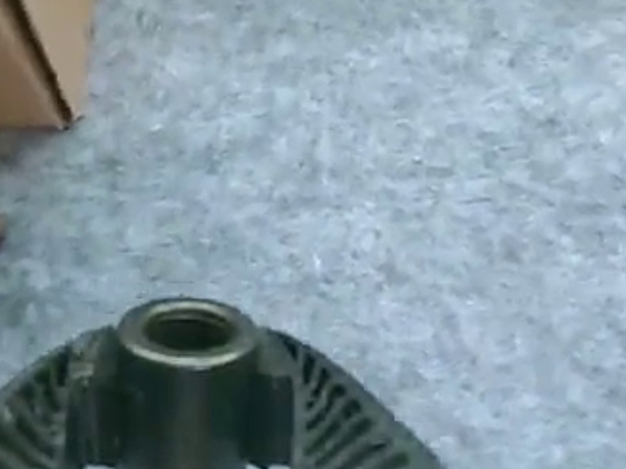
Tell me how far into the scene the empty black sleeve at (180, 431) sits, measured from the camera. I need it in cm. About 11.2 centimeters.
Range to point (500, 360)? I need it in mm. 187 millimeters, roughly.
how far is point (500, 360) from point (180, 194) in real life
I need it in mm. I get 79 millimeters.
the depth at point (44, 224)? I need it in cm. Roughly 19.7 centimeters from the viewpoint.
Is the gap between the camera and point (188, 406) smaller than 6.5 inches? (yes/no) Yes.
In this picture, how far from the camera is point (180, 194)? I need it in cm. Close to 20.0 centimeters.
